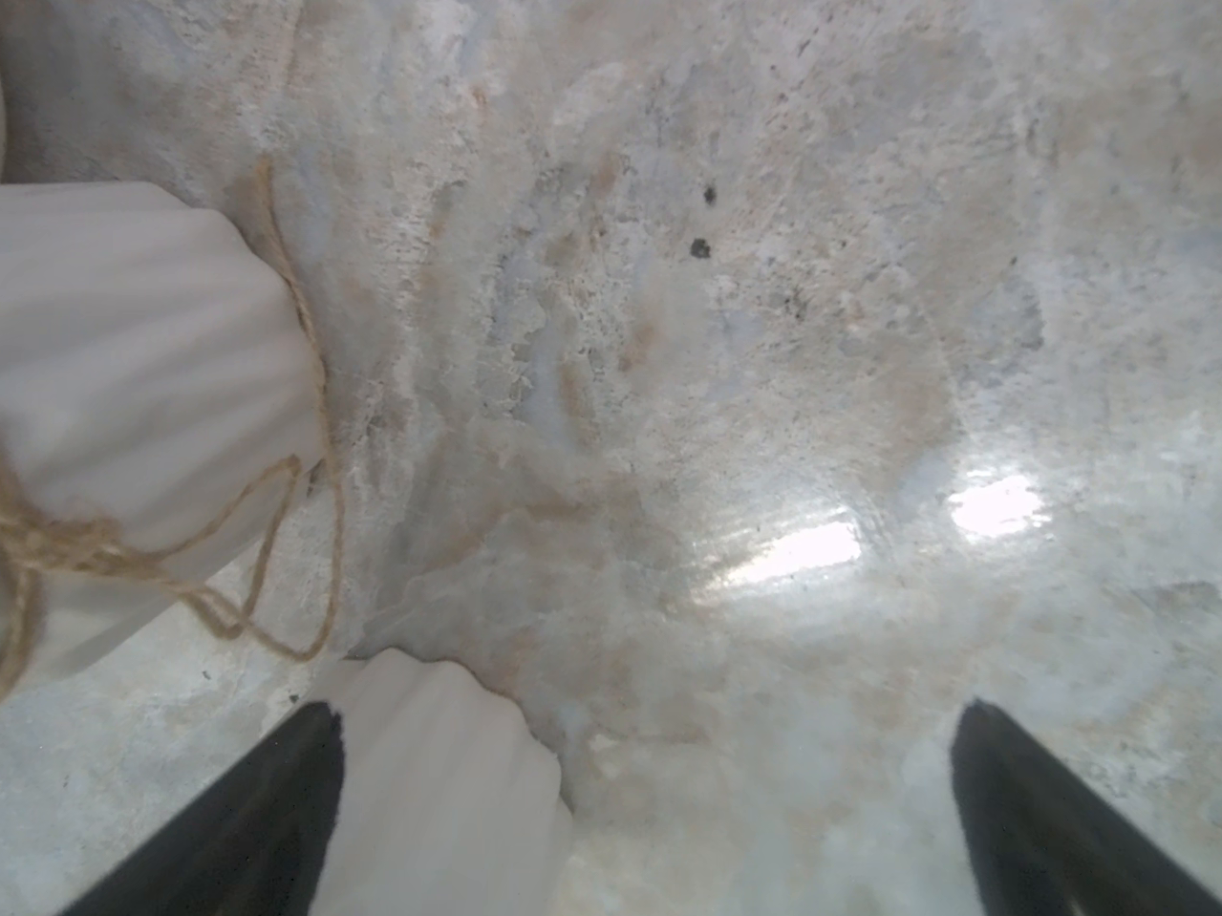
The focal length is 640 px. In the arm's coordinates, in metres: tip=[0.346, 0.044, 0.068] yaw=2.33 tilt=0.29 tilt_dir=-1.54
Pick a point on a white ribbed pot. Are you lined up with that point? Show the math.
White ribbed pot: pixel (95, 310)
Going straight down, the gripper lands at: (723, 514)
Error right in the picture ≈ -0.105 m
Error up in the picture ≈ 0.054 m
Picture right, in the arm's axes = (cos(yaw), sin(yaw)) = (cos(2.33), sin(2.33)) = (-0.688, 0.725)
Picture up, in the arm's axes = (-sin(yaw), cos(yaw)) = (-0.725, -0.688)
Move = error right · picture right + error up · picture up = -0.105 · (-0.688, 0.725) + 0.054 · (-0.725, -0.688) = (0.033, -0.113) m
New position = tip + move = (0.346, 0.044) + (0.033, -0.113) = (0.379, -0.069) m
Distance to move = √(0.033² + (-0.113)²) = 0.118 m
Lined up (within 0.02 m)? 0.118 ≥ 0.02, so no
